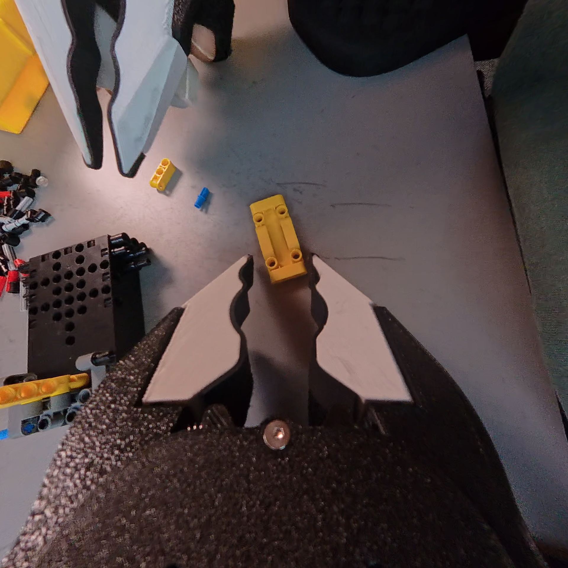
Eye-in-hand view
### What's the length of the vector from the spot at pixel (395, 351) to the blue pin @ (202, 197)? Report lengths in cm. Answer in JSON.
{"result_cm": 16}

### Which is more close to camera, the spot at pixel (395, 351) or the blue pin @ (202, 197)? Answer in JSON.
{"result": "spot at pixel (395, 351)"}

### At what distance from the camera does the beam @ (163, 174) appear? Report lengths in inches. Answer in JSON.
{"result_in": 7}

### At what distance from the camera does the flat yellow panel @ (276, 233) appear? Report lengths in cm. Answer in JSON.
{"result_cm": 16}

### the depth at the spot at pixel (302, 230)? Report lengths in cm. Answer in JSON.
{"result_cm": 16}

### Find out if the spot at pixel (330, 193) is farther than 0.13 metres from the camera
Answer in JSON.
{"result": true}

